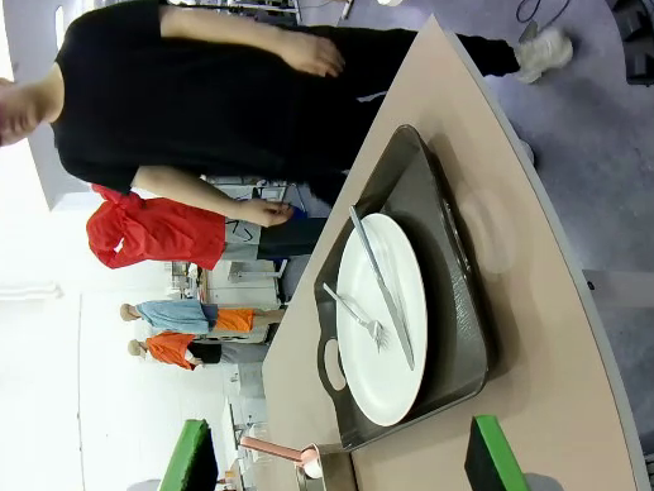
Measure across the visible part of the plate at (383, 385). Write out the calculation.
True size ≈ 25.3 cm
Opposite edges: (382, 214), (382, 425)
Apparent size = 425 - 214 = 211 px
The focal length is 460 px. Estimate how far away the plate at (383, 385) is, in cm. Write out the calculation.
Distance = focal length · true size / apparent size = 460 · 25.3 / 211 = 55.2 cm
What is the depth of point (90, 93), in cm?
77.3
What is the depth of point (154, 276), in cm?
466.2
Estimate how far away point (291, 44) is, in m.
0.84
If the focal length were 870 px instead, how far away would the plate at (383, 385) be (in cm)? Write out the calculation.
Distance = focal length · true size / apparent size = 870 · 25.3 / 211 = 104.3 cm
